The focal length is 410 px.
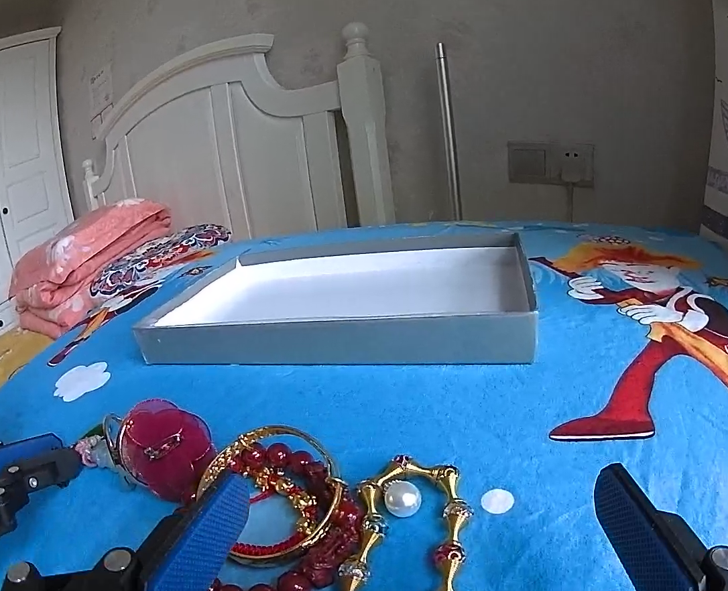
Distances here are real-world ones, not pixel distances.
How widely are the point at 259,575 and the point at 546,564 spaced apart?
104mm

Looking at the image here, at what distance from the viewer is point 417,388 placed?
21.9 centimetres

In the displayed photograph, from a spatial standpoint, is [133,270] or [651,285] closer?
[651,285]

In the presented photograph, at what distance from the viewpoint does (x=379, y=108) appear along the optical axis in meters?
0.863

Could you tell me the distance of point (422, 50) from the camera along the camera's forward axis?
790 millimetres

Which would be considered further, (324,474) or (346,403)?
(346,403)

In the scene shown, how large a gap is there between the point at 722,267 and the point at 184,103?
4.516ft

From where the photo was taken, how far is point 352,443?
0.186 m

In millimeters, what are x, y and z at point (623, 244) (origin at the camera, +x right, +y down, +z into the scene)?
(293, -68, 405)

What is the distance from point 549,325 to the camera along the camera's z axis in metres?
0.257

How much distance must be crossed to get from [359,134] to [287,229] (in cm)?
34.4

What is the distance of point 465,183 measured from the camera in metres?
0.860

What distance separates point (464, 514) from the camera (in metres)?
0.128

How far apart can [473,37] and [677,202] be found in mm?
535

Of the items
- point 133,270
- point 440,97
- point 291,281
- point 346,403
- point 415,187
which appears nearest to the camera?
point 346,403

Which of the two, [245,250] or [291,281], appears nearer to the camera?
[291,281]

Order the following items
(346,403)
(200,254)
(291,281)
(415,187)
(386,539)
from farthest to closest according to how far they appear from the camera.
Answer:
(415,187), (200,254), (291,281), (346,403), (386,539)

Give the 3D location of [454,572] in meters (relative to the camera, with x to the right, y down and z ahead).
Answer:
(0.027, 0.088, 0.108)

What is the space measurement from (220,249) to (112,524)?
514 millimetres

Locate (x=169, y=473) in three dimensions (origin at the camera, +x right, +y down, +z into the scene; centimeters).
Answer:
(-9.2, 7.6, 16.1)

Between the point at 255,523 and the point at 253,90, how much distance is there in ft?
3.573

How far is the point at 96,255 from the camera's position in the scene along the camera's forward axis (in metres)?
1.077

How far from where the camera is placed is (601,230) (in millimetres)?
465
